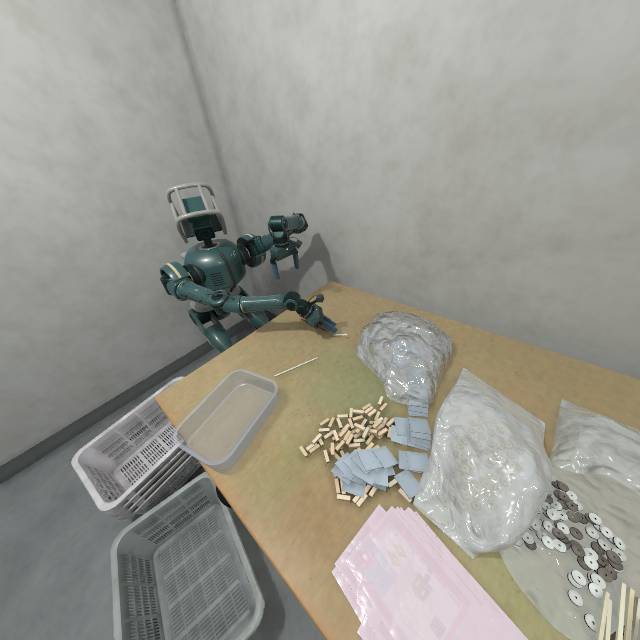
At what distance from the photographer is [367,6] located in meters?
0.80

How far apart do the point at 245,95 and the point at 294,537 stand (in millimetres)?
1849

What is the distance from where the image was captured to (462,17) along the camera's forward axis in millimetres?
682

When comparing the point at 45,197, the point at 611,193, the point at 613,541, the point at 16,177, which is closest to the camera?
the point at 613,541

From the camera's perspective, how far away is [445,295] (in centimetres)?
112.4

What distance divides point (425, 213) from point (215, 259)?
95.4 centimetres

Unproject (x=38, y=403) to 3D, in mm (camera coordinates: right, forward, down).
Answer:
(-1623, 1415, 481)

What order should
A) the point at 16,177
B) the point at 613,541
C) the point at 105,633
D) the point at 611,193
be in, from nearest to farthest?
the point at 613,541 < the point at 611,193 < the point at 105,633 < the point at 16,177

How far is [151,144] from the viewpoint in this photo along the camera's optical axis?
1.40m

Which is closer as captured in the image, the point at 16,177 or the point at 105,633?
the point at 105,633

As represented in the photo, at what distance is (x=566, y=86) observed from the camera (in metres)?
0.63

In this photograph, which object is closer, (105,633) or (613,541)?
(613,541)

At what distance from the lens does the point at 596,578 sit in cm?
44.5

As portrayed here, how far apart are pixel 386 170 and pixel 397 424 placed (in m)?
0.97

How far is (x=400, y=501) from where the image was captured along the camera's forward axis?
57.1 cm

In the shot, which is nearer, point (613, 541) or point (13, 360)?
point (613, 541)

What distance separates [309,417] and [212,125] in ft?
6.13

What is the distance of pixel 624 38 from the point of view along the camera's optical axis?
0.55 meters

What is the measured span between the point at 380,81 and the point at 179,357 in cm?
207.8

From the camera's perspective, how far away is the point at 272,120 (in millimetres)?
1258

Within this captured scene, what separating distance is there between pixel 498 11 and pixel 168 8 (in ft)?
5.32

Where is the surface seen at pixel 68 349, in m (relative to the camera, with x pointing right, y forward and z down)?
(-1.469, 1.434, 0.172)

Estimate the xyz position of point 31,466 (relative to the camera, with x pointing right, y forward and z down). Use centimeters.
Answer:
(-172.5, 146.8, 87.6)
